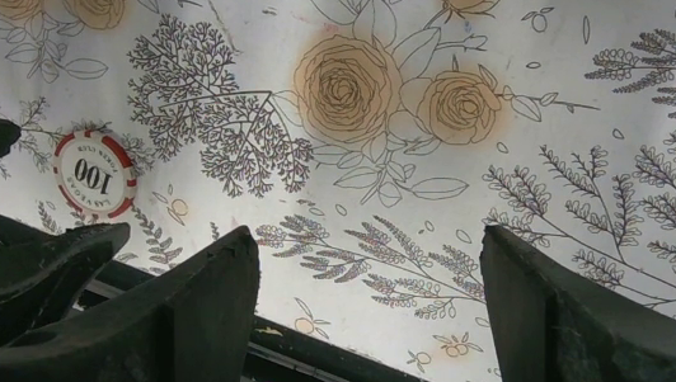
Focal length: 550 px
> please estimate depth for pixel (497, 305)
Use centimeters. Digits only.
13.0
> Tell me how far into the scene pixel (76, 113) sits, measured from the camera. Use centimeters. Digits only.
23.8
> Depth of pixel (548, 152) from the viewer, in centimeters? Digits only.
18.4
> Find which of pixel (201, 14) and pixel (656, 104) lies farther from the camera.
pixel (201, 14)
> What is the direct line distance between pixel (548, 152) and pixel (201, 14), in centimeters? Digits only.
13.5
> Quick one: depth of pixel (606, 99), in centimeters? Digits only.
17.2
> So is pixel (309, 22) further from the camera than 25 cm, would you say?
nope
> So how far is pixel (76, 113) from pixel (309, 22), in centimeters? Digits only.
11.3
